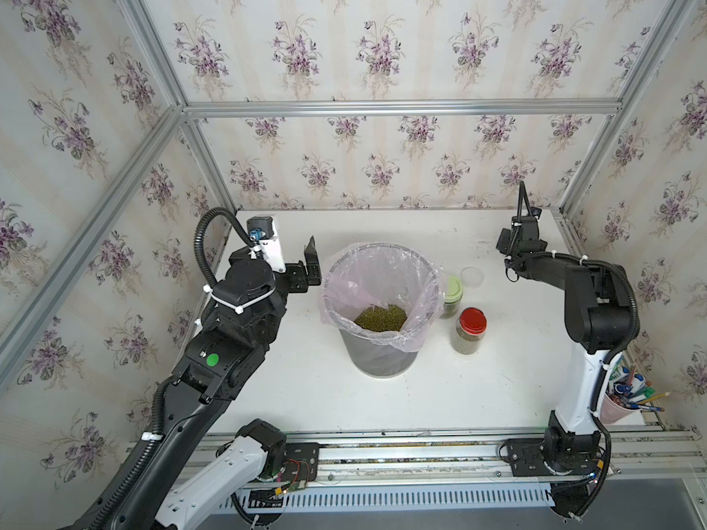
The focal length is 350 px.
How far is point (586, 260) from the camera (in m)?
0.630
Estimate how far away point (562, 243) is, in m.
1.155
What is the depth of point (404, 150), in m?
1.111
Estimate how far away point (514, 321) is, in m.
0.974
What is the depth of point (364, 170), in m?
1.158
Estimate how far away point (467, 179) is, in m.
1.195
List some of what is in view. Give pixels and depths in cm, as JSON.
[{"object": "red lid bean jar", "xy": [472, 320], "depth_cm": 82.6}, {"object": "mesh bin with pink bag", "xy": [392, 308], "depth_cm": 94.3}, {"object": "green lid bean jar", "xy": [455, 288], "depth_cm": 91.3}]
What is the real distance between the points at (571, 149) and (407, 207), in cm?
55.8
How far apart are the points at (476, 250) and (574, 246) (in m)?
0.338
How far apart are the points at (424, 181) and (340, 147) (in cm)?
30.3
